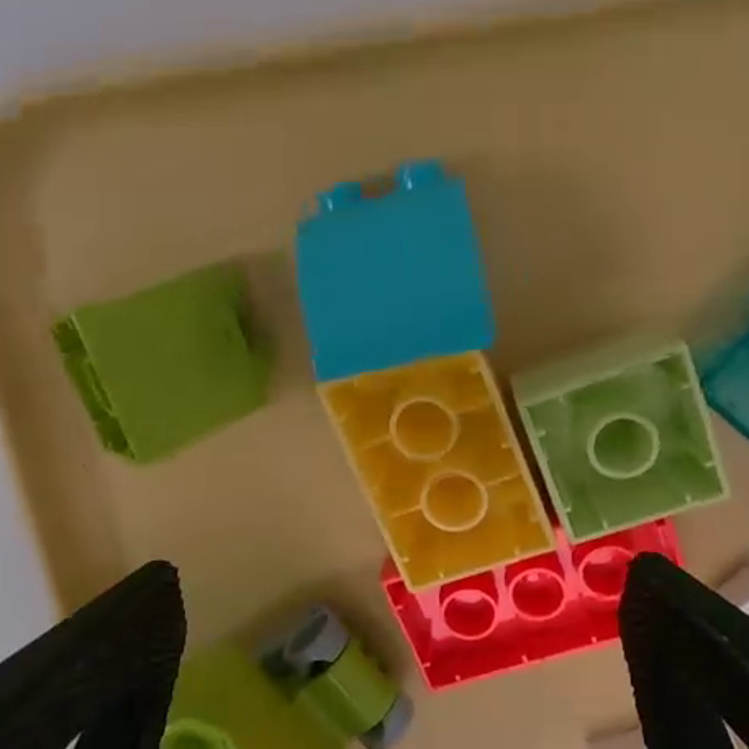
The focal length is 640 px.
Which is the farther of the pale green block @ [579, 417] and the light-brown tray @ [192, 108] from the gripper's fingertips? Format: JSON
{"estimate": "light-brown tray"}
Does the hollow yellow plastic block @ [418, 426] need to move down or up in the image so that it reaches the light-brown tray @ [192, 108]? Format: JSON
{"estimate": "up"}
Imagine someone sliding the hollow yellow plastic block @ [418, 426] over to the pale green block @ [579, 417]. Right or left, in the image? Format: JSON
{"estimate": "right"}
